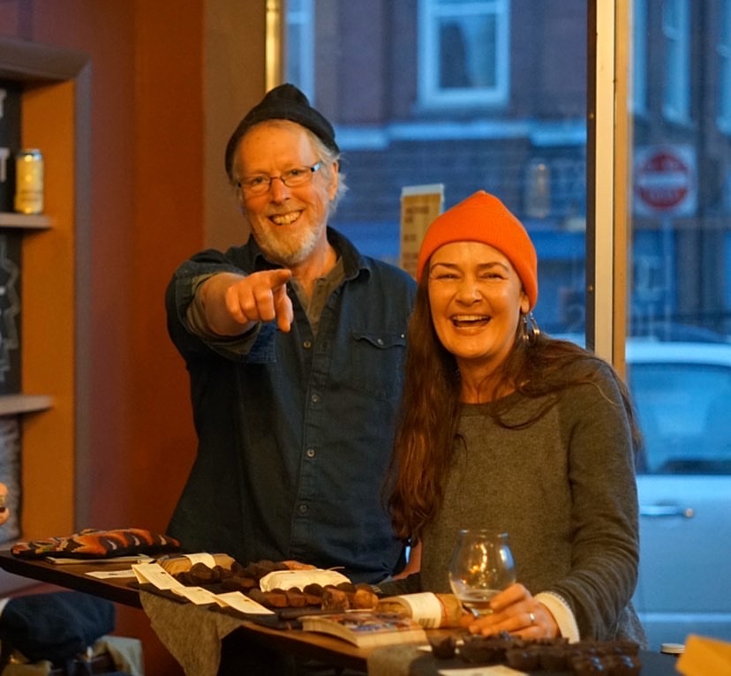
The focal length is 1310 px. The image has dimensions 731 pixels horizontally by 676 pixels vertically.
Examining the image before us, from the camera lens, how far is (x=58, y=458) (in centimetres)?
396

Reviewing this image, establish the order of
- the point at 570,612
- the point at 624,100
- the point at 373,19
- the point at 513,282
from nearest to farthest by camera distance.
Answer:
the point at 570,612 → the point at 513,282 → the point at 624,100 → the point at 373,19

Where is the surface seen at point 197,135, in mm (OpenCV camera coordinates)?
(-523, -630, 4082)

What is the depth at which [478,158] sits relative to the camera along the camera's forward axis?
14.2 feet

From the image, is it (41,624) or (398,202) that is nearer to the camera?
(41,624)

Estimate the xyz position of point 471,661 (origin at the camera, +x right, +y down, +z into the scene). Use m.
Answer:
(0.14, 0.44, 1.78)

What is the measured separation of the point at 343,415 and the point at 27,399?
138 cm

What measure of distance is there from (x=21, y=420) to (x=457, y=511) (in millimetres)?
2105

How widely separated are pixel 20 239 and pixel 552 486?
2.32 m

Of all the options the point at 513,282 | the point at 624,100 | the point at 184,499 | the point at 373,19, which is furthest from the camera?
the point at 373,19

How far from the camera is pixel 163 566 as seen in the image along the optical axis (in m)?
2.42

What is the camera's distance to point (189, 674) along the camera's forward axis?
2107mm

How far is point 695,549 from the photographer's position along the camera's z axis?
379cm

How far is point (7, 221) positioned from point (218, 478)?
1.25 m

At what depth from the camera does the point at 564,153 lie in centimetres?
400

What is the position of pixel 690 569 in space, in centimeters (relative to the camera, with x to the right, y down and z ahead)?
(94, 67, 379)

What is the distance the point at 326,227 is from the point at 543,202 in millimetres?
1195

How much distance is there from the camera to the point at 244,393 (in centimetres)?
290

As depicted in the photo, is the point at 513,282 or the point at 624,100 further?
the point at 624,100

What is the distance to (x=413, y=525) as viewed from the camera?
7.79 ft

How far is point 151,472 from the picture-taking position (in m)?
4.19

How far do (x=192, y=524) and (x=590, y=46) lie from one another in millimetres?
1804

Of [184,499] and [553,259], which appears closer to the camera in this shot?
[184,499]
